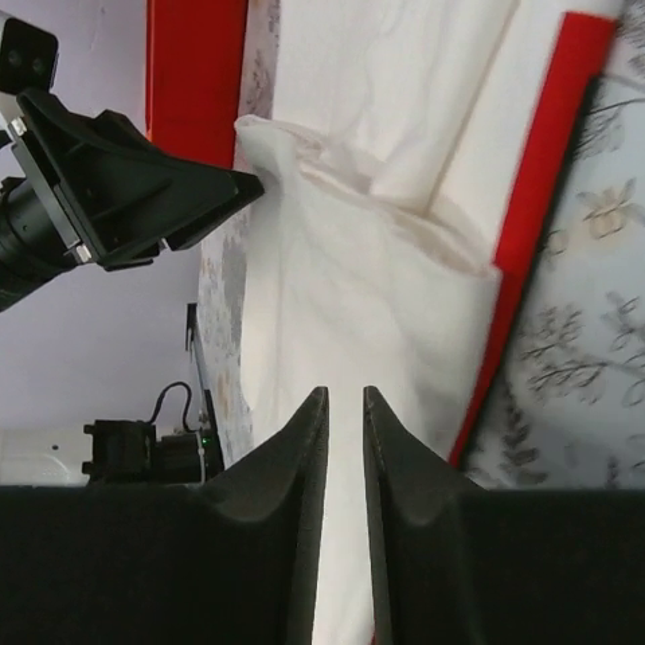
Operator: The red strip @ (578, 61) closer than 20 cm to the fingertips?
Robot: yes
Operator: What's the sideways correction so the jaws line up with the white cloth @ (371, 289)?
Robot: right 0.9 cm
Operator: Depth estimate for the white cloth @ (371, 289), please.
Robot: approximately 18.0 cm
